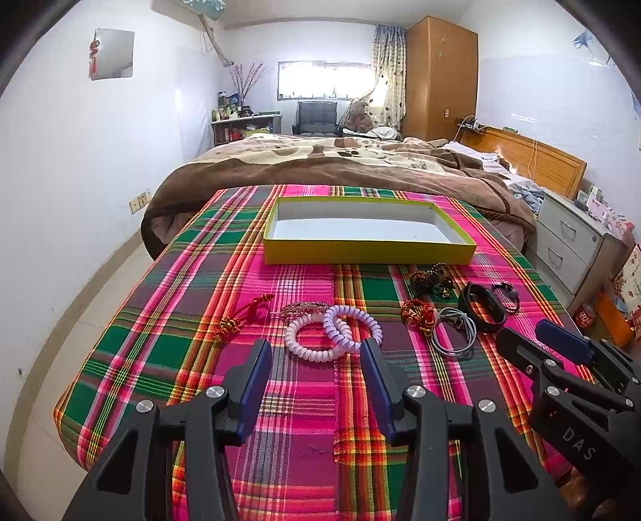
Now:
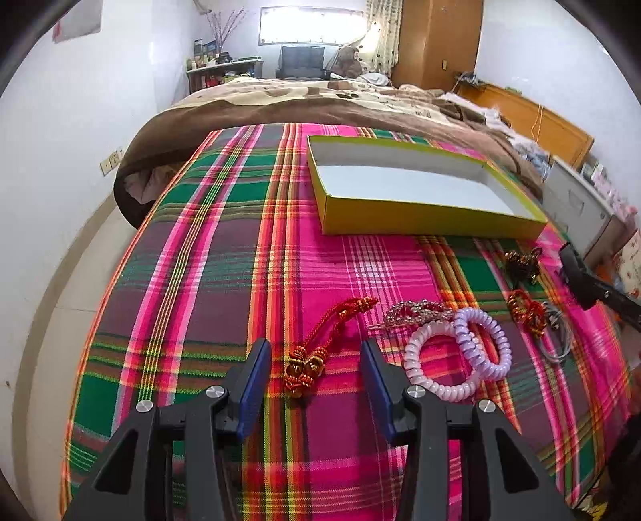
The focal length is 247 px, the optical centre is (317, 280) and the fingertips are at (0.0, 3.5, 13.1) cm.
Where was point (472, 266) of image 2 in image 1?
[376, 283]
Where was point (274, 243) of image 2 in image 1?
[235, 268]
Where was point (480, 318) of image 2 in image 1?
[356, 314]
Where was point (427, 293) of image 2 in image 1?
[324, 299]
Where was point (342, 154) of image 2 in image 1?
[306, 210]
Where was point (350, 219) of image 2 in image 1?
[283, 254]
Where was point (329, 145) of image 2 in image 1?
[295, 204]
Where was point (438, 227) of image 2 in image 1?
[360, 257]
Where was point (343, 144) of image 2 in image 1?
[309, 202]
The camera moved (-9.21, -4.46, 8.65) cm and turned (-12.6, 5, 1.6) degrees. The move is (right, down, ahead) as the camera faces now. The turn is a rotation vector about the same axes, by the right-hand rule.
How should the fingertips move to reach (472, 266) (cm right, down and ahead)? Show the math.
Match in image 1: (376, 283)
Lens distortion: too large to triangulate
Depth by eye ≈ 18.0 cm
Right of the camera ≈ 13.2 cm
Down from the camera ≈ -1.2 cm
From the fingertips = (right, down, depth) - fingertips = (13.2, -1.2, 18.0) - (0.0, 3.5, 13.1) = (13.2, -4.7, 4.9) cm
Between the fingers? no
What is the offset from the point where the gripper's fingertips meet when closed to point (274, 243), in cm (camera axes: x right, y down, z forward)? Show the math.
Match in image 1: (235, 268)
Lens distortion: too large to triangulate
Depth by eye ≈ 17.8 cm
Right of the camera = (x - centre x) × depth / focal length = (274 - 317) × 17.8 / 247 = -3.1 cm
Down from the camera = (y - centre y) × depth / focal length = (243 - 280) × 17.8 / 247 = -2.7 cm
From the fingertips = (right, down, depth) - fingertips = (-3.1, -2.7, 17.8) - (0.0, 3.5, 13.1) = (-3.1, -6.2, 4.7) cm
Between the fingers? no
